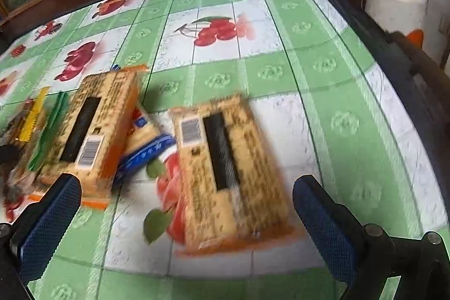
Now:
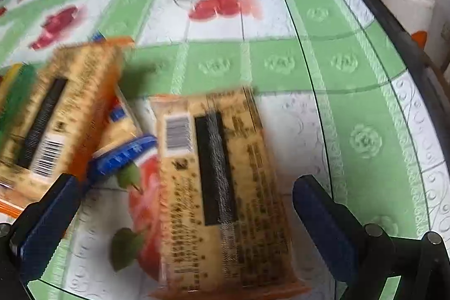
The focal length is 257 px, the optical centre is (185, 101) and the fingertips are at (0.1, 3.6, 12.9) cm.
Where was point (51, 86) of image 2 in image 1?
[84, 104]
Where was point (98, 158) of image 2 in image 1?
[127, 156]
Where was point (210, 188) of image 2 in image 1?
[218, 166]
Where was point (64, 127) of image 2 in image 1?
[101, 130]
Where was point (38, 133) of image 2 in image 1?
[79, 137]
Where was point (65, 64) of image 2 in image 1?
[94, 87]
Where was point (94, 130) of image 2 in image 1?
[123, 133]
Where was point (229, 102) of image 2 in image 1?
[228, 104]
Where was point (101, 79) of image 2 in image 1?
[126, 95]
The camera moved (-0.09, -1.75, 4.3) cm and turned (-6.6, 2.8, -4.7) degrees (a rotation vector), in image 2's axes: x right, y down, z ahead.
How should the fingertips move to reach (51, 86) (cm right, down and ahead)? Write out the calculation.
Same point in image 1: (84, 104)
Lens distortion: too large to triangulate
Depth ≈ 14.2 cm
Right of the camera ≈ -8.2 cm
Down from the camera ≈ -1.0 cm
From the fingertips = (right, down, depth) - fingertips = (-8.2, -1.0, 14.2) - (0.1, 3.6, 12.9) = (-8.3, -4.6, 1.3) cm
Between the fingers? no
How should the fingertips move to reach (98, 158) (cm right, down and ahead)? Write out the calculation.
Same point in image 1: (127, 156)
Lens distortion: small
Corrected for the turn = (127, 156) rotated by (6.6, -2.8, 4.7) degrees = (112, 121)
Disparity in y = 121 - 158 = -37 px
Pixels from centre = 121 - 101 = 20 px
Depth = (focal length * move down - pixels from centre * move ahead) / disparity = (257 * (-1.75) - 20 * 4.3) / (-37) = (-449.75 - 86) / (-37) = -535.75 / (-37) = 14.5 cm
Right of the camera ≈ -5.2 cm
Down from the camera ≈ 3.4 cm
From the fingertips = (right, down, depth) - fingertips = (-5.2, 3.4, 14.5) - (0.1, 3.6, 12.9) = (-5.3, -0.2, 1.6) cm
Between the fingers? no
